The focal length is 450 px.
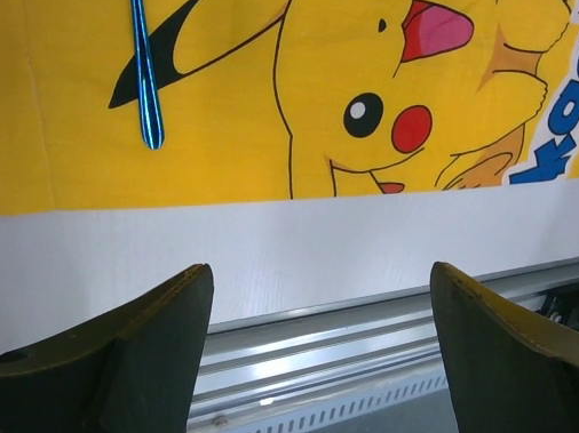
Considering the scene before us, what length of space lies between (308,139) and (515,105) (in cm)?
17.4

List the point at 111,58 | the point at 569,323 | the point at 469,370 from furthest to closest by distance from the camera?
1. the point at 569,323
2. the point at 111,58
3. the point at 469,370

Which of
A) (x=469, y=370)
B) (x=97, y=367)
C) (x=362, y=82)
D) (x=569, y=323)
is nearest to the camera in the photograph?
(x=97, y=367)

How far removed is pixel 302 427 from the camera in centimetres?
43.1

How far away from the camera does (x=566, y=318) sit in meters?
0.52

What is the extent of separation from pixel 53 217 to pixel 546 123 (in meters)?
0.37

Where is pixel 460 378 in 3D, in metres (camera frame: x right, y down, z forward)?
(0.044, 0.042, 0.113)

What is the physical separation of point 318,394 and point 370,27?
31.8 centimetres

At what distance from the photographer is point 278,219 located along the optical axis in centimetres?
30.4

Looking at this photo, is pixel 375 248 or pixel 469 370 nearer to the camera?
pixel 469 370

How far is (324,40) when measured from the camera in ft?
0.83

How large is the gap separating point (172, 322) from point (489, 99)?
0.29 meters

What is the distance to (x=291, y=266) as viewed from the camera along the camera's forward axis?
32.9cm

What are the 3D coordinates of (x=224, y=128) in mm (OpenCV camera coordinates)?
(-37, -50, 258)

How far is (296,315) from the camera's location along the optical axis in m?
0.36

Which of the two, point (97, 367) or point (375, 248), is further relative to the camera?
point (375, 248)

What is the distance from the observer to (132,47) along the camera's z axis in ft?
0.72

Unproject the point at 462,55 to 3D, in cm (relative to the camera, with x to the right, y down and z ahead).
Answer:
(11.6, -10.8, 29.1)

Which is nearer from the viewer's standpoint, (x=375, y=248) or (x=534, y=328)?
(x=534, y=328)

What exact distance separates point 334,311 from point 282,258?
0.276 feet

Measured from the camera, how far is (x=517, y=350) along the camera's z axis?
0.257 feet

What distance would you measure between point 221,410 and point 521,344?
342 mm

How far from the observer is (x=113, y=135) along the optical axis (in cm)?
23.7
